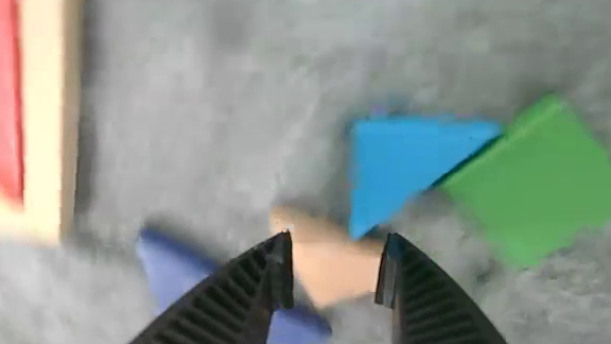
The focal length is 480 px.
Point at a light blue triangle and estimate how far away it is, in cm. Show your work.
Location: (404, 168)
Edges: (376, 115), (429, 185)
Apparent span = sqrt((429 - 376)**2 + (185 - 115)**2) = 88 px
True span ~ 2.1 cm
Distance = focal length * true span / apparent span = 480 * 2.1 / 88 = 11.5 cm
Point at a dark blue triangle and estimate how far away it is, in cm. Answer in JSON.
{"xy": [176, 270], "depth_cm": 13.5}
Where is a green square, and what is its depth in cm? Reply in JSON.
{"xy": [537, 178], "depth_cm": 11.9}
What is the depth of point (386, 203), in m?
0.122
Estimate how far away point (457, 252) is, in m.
0.139
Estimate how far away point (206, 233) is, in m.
0.139
